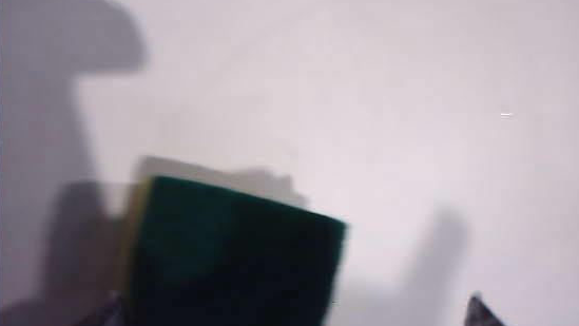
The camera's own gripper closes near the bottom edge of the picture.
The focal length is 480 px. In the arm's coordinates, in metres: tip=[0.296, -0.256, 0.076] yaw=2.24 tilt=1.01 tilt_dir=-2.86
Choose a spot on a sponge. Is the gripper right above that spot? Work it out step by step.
Sponge: pixel (232, 281)
Going straight down, the gripper lands at: (210, 314)
Gap right in the picture ≈ 0.006 m
Gap up in the picture ≈ 0.009 m
Picture right, in the arm's axes = (cos(yaw), sin(yaw)) = (cos(2.24), sin(2.24)) = (-0.620, 0.784)
Picture up, in the arm's axes = (-sin(yaw), cos(yaw)) = (-0.784, -0.620)
Move = gap right * picture right + gap up * picture up = 0.006 * (-0.620, 0.784) + 0.009 * (-0.784, -0.620) = (-0.011, -0.001) m
Goal = tip + move = (0.296, -0.256) + (-0.011, -0.001) = (0.285, -0.257) m
Distance to move = sqrt((-0.011)^2 + (-0.001)^2) = 0.011 m
Lined up (within 0.02 m)? 0.011 < 0.02, so yes
